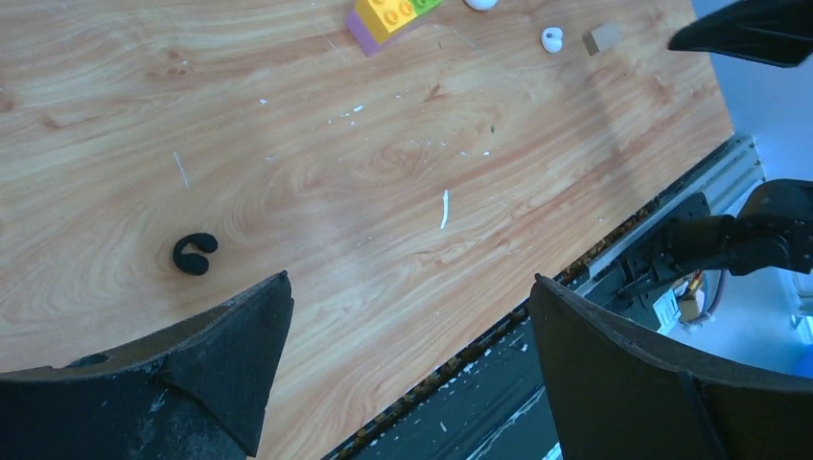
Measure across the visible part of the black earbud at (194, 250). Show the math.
True size ~ 2.5 cm
Opposite edges: (184, 272), (202, 233)
Size in the image = sqrt((202 - 184)**2 + (272 - 233)**2) = 43 px
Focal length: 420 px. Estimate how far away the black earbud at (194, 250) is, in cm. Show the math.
Depth = focal length * true size / size in the image = 420 * 2.5 / 43 = 24.4 cm
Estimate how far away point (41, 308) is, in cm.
21.6
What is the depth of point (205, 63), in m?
0.267
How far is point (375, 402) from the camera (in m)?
0.303
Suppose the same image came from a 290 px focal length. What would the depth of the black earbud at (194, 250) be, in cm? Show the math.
Depth = focal length * true size / size in the image = 290 * 2.5 / 43 = 16.9 cm
